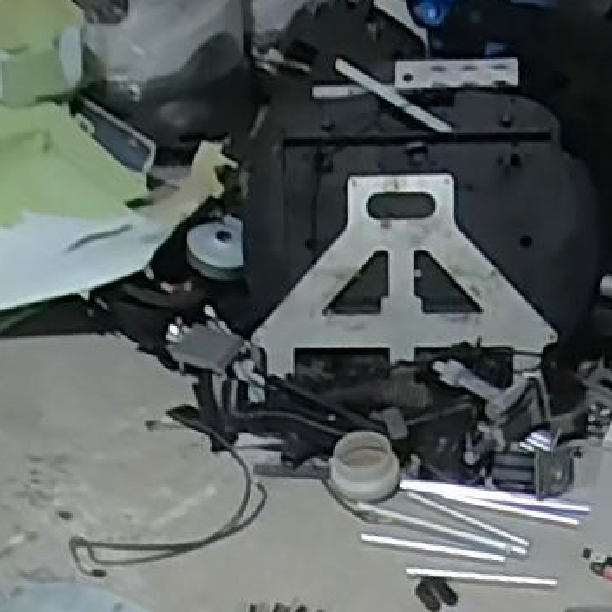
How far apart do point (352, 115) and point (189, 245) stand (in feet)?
1.175

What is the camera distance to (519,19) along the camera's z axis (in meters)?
1.664

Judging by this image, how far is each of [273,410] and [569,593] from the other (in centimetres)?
53.9

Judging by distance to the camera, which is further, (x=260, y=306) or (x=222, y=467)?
(x=260, y=306)

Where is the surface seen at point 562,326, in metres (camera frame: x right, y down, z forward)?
(0.421, 0.033, 1.632)

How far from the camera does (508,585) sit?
131.4 centimetres

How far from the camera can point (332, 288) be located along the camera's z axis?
1.627m

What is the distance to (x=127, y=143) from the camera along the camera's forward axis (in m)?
2.406

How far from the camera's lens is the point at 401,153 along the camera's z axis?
5.349 feet

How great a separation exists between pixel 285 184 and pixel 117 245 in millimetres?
587

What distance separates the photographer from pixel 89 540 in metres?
1.391

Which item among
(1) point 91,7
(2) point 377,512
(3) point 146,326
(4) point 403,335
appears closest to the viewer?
(2) point 377,512

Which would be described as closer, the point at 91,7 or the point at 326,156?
the point at 326,156

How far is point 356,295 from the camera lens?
1626mm

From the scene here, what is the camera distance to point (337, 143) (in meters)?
1.632

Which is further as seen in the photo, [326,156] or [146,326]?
[146,326]

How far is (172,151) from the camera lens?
2633 millimetres

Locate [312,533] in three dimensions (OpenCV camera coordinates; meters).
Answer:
(0.009, 0.318, 1.392)

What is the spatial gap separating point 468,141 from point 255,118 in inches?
52.35

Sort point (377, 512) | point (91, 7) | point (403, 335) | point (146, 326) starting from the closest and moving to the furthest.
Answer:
point (377, 512) < point (403, 335) < point (146, 326) < point (91, 7)

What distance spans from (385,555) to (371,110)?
71.8cm

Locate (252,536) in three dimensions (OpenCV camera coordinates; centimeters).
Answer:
(-7.5, 31.8, 137.2)

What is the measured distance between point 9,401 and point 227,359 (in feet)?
1.178
